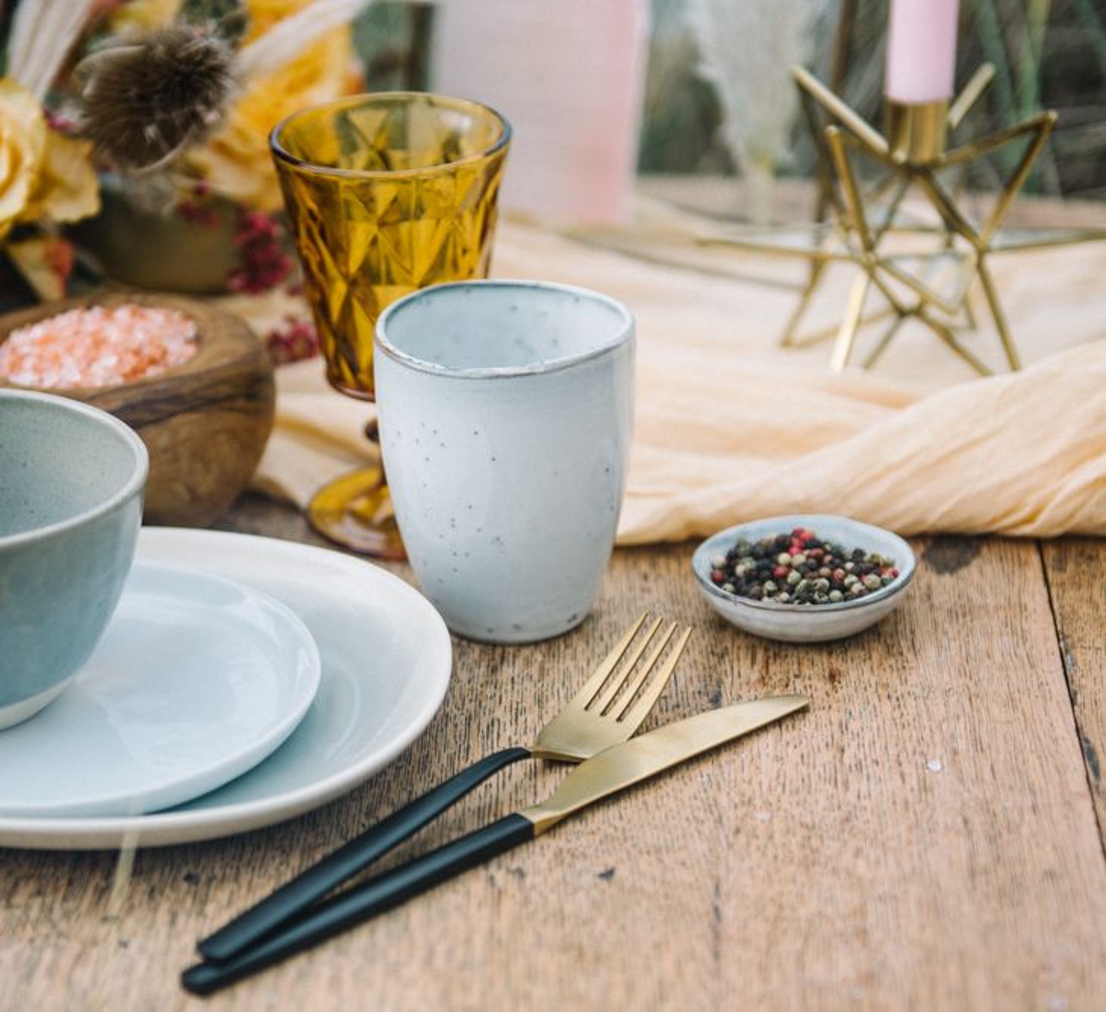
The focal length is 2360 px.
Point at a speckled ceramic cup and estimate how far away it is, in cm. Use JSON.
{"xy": [508, 447], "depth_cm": 71.4}
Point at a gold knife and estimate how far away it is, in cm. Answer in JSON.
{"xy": [503, 832], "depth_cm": 64.3}
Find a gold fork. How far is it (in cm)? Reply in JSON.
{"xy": [556, 741], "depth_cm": 68.8}
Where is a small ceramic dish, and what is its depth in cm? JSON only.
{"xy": [806, 614], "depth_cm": 73.8}
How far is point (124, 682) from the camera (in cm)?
68.8
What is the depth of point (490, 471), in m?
0.719
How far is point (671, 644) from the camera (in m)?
0.752
